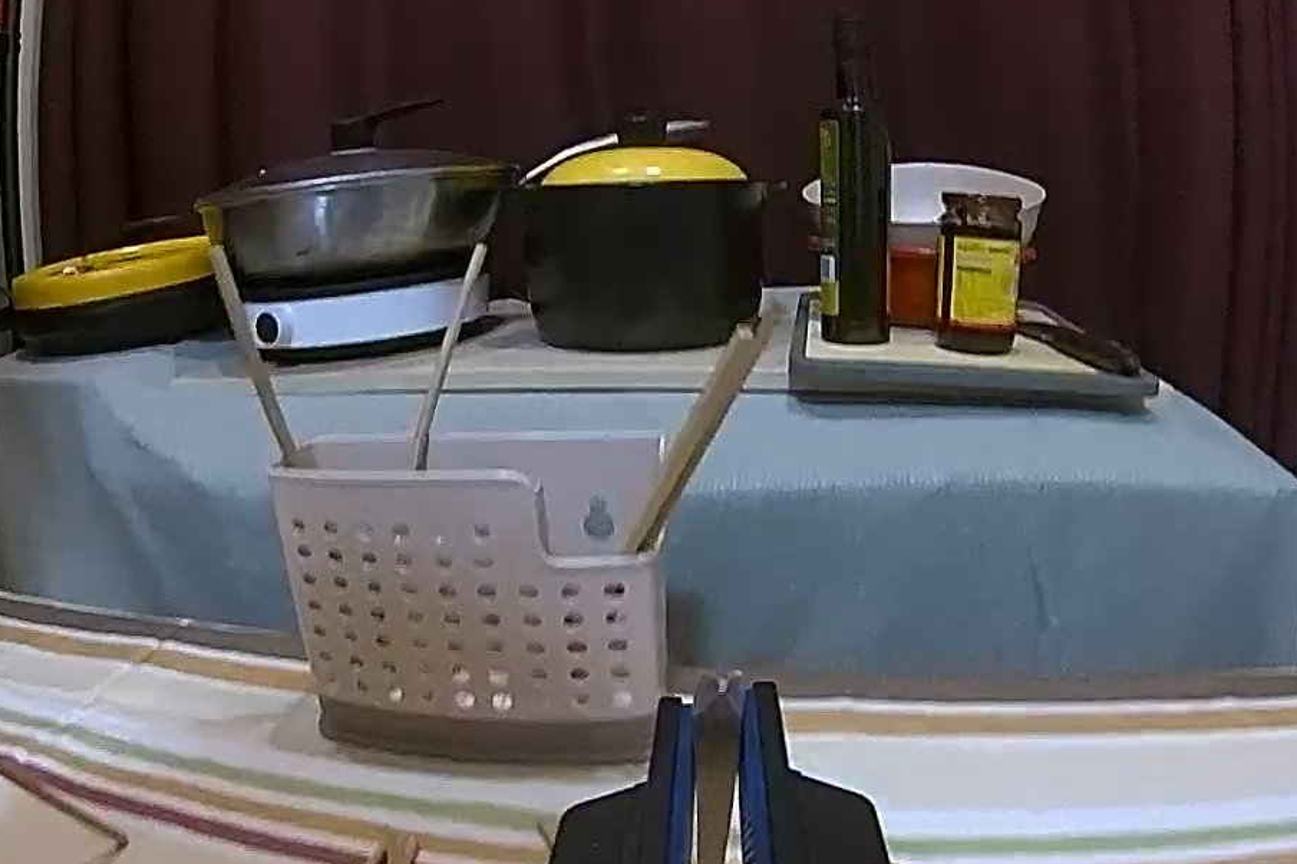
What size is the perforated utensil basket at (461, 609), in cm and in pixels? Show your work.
Actual span: about 15.6 cm
Edge pixels: (466, 437), (472, 752)
Apparent span = sqrt((472 - 466)^2 + (752 - 437)^2) = 315 px
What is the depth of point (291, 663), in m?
0.492
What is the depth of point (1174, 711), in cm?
42.8
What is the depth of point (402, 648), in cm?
39.6
